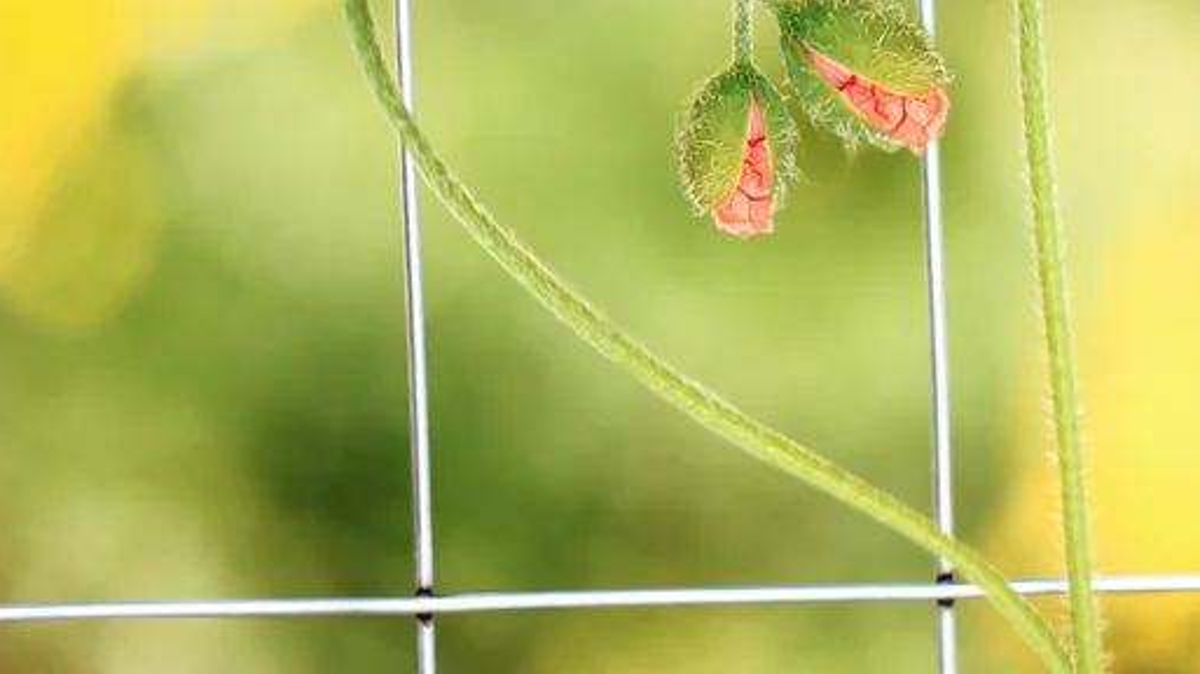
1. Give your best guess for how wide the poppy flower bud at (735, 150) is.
1.2 cm
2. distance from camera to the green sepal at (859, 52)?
24.9 cm
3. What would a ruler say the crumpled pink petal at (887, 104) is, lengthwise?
1.7 cm
